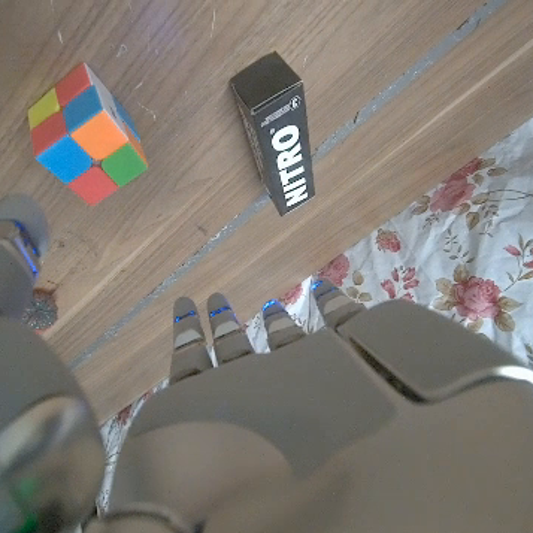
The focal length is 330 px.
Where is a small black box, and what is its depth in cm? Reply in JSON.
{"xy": [275, 133], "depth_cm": 26.0}
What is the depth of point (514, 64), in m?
0.383
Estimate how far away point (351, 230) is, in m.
0.540
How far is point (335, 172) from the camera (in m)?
0.403
